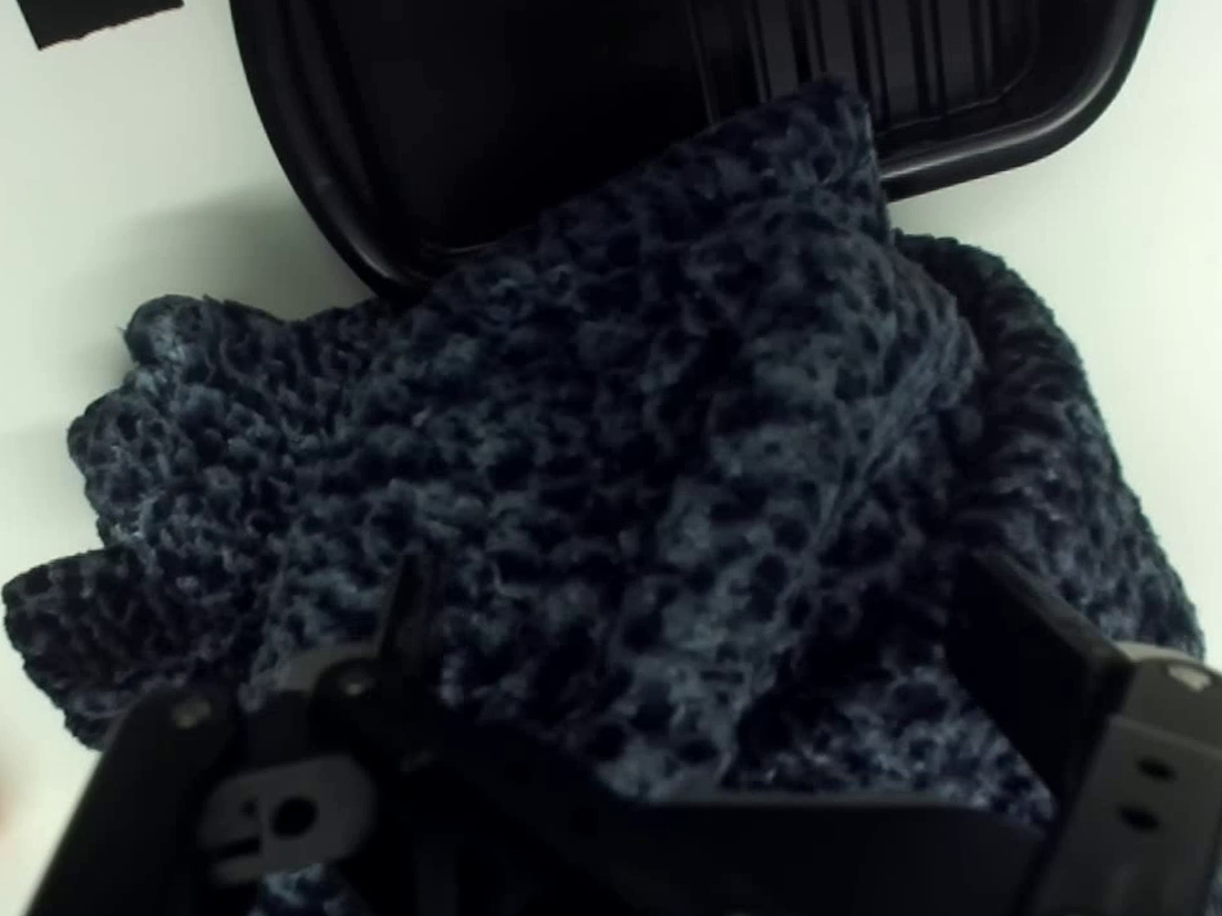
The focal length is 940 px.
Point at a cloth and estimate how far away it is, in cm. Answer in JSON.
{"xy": [725, 406], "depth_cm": 15.8}
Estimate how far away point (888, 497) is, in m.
0.202
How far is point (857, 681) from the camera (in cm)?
18.0
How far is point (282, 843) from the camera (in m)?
0.115
